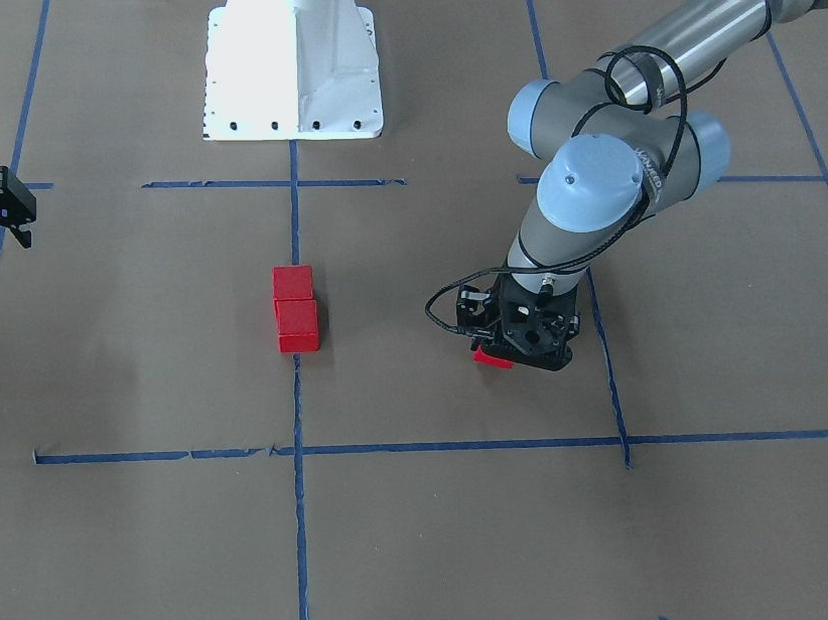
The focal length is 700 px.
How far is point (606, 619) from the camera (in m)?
0.77
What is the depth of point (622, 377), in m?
0.89
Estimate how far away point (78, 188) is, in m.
0.98
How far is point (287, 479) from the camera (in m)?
0.82
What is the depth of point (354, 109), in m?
1.04
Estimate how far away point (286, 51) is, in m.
0.95
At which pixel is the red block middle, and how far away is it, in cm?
(298, 322), 84.8 cm
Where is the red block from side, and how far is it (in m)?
(289, 282), 0.872 m
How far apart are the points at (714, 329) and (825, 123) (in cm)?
44.8
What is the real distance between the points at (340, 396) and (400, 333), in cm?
11.7
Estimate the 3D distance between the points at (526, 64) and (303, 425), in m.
0.70
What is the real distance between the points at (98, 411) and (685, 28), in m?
0.78
